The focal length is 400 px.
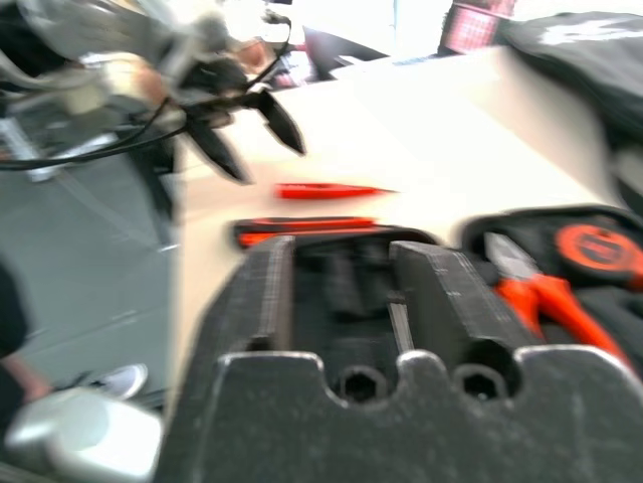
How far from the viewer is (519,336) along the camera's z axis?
0.063m

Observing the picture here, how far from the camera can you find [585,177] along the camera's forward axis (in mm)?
387

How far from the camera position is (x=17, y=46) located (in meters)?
0.337

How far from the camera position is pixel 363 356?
9.42 inches

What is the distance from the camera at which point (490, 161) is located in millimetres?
426

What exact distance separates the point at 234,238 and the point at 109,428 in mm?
228

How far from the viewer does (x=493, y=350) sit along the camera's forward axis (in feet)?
0.206

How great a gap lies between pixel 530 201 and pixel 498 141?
118mm

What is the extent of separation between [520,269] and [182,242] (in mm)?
291

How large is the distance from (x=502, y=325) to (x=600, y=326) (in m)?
0.224

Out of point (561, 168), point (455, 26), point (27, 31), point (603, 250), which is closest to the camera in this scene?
point (603, 250)

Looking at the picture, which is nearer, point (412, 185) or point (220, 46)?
point (220, 46)

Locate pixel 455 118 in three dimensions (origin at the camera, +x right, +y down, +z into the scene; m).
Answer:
(0.177, -0.152, 0.511)

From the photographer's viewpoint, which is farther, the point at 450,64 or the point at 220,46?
the point at 450,64

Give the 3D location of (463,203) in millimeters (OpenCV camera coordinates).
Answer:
(138, -31, 377)

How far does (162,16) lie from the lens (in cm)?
30.8

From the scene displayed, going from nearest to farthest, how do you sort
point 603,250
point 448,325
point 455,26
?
point 448,325 → point 603,250 → point 455,26

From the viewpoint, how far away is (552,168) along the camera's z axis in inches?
15.89

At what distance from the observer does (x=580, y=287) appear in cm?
26.5

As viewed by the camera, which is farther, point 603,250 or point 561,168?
point 561,168

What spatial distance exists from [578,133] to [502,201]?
16.9 centimetres

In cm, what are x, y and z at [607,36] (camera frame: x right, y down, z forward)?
(42.2, -29.0, 58.1)

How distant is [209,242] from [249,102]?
137mm
